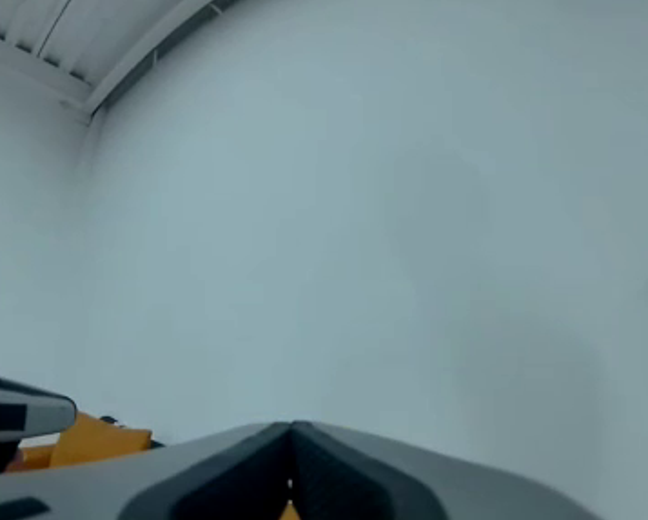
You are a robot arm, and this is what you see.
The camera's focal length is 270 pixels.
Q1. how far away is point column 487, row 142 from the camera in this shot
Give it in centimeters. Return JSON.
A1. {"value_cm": 53.0}

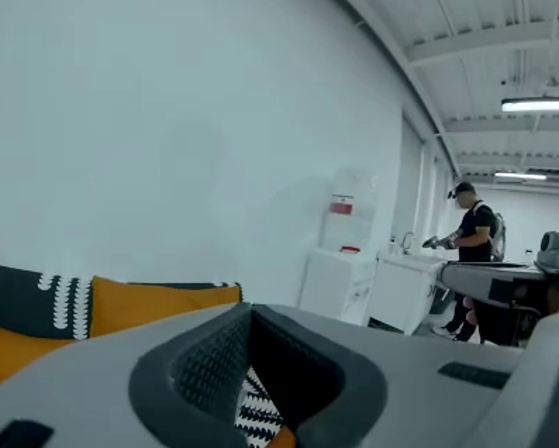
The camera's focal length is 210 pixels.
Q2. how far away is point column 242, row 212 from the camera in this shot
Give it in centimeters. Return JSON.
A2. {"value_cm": 97.5}

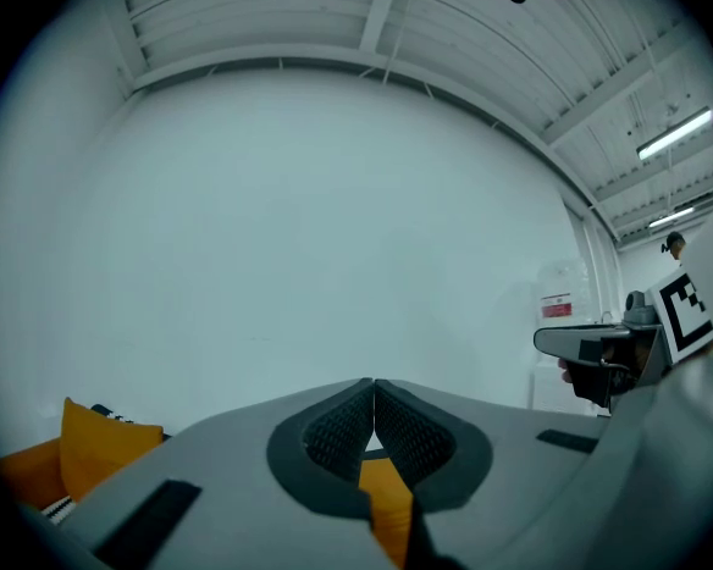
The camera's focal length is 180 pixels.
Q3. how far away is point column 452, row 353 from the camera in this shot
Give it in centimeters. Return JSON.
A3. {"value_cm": 60.7}

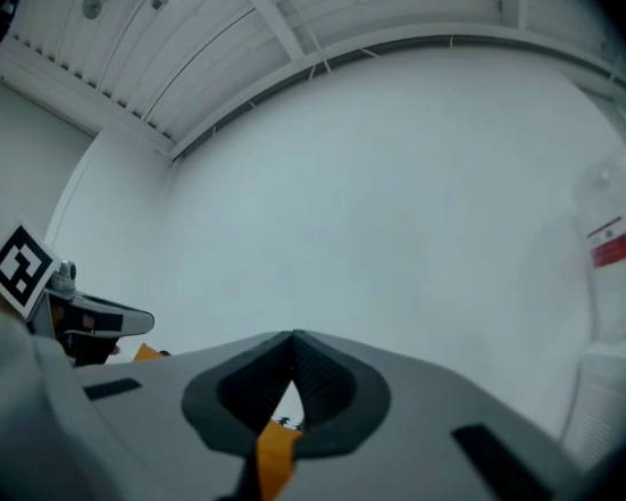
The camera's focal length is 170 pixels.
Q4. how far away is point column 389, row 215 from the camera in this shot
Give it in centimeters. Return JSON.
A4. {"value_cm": 55.4}

